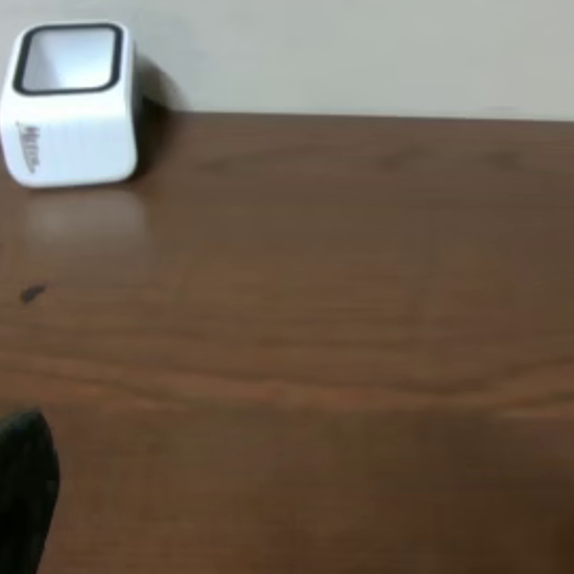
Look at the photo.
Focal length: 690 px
distance camera the white barcode scanner
a. 33.8 cm
b. 47.6 cm
b. 47.6 cm
Quick check: the white barcode scanner wider than 22 cm?
a. Yes
b. No
b. No
